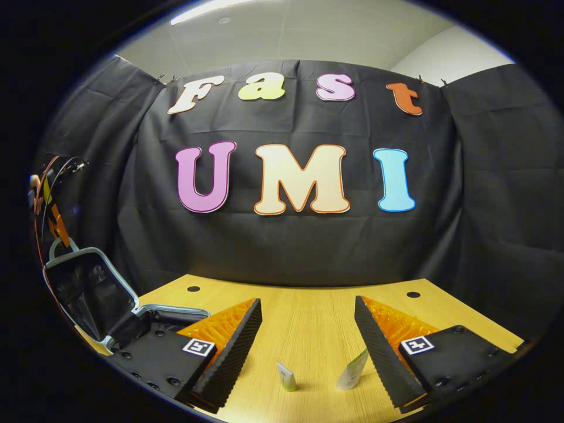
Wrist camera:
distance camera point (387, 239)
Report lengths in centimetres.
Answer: ~67.4 cm
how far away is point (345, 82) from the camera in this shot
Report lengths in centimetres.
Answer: ~73.4 cm
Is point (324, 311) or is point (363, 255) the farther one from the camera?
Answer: point (363, 255)
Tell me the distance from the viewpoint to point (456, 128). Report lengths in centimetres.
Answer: ~63.9 cm
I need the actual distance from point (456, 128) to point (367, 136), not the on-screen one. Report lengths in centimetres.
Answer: ~65.7 cm
